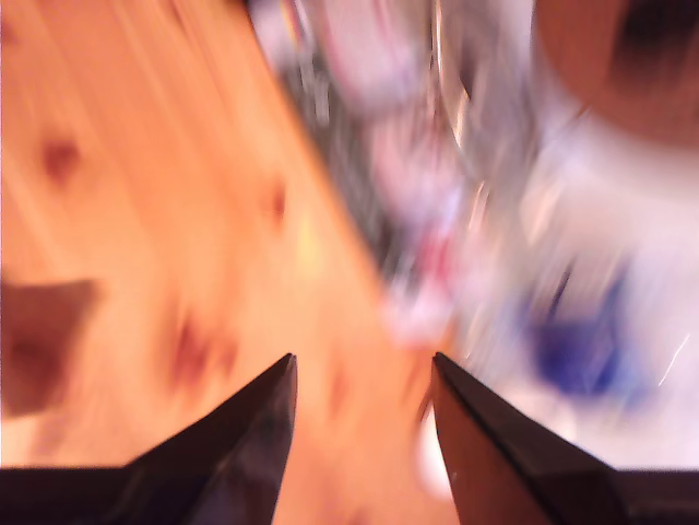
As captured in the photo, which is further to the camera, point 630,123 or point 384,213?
point 384,213

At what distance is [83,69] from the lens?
0.282 metres

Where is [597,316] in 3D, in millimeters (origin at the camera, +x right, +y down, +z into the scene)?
(221, 47, 456)

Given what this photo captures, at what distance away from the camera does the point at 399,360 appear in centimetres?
48.0

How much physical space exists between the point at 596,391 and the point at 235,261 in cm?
33.5

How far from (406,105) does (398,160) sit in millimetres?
41

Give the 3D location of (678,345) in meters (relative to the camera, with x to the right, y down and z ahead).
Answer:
(0.283, 0.070, 0.436)

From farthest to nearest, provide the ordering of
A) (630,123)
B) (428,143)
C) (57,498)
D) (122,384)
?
(428,143) → (630,123) → (122,384) → (57,498)

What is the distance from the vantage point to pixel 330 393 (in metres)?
0.397

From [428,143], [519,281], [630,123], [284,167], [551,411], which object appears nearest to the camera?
[630,123]

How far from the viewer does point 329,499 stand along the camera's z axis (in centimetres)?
37.7

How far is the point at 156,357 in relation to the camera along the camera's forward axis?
11.33 inches

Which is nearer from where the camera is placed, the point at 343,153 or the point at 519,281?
the point at 343,153

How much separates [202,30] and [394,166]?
170 millimetres

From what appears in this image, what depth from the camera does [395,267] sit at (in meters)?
0.426

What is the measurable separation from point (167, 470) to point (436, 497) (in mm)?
475

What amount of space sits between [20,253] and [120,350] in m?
0.070

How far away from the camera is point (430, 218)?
1.287 ft

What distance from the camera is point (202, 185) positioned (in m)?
0.333

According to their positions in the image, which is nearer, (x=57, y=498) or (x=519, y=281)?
(x=57, y=498)

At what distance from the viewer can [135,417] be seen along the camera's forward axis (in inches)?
10.75

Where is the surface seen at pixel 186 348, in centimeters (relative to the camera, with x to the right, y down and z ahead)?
(-10.4, 5.1, 30.3)

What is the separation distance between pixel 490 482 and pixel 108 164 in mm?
274
